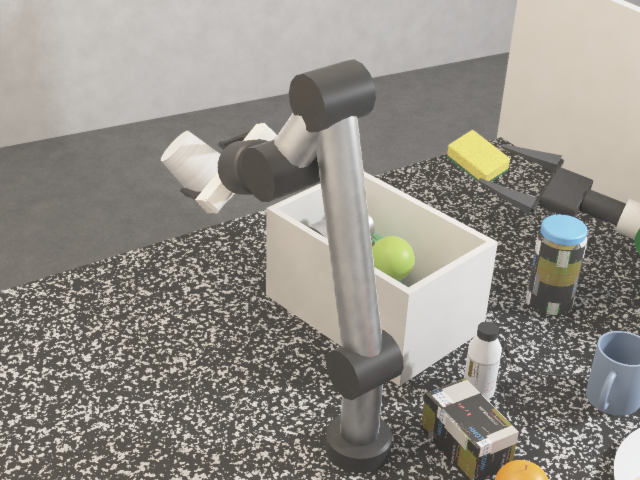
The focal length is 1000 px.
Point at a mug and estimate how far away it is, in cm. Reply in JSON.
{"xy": [614, 378], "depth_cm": 139.7}
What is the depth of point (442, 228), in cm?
156.8
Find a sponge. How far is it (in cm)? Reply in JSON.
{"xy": [478, 157], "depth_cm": 172.7}
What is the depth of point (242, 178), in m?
1.261
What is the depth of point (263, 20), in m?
3.555
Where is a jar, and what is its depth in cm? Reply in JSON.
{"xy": [556, 264], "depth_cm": 157.9}
